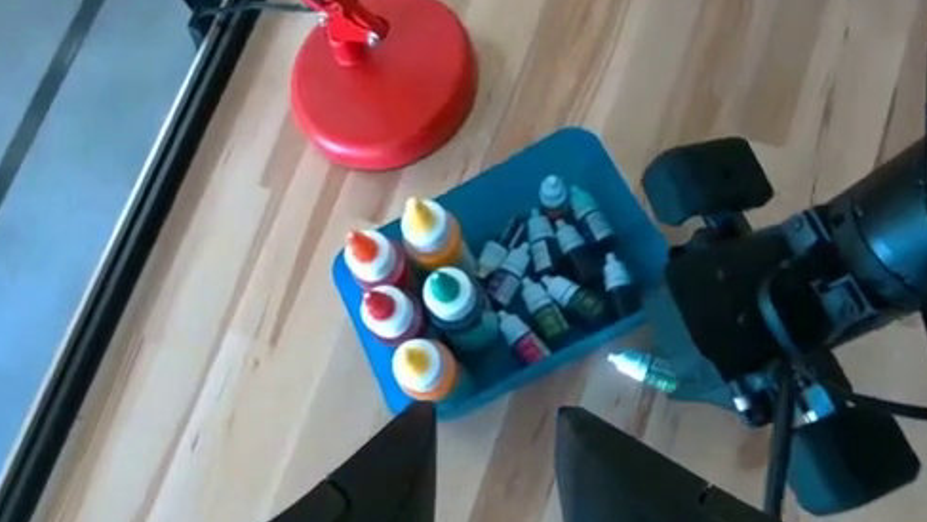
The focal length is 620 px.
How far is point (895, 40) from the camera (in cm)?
41.9
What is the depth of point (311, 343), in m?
0.46
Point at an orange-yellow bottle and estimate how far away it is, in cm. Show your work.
Pixel: (433, 235)
Endpoints: (406, 251), (459, 229)
Size in the image = sqrt((459 - 406)^2 + (251 - 229)^2) = 57 px
True size ≈ 3.3 cm
Depth = focal length * true size / size in the image = 620 * 3.3 / 57 = 35.9 cm
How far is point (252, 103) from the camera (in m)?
0.52
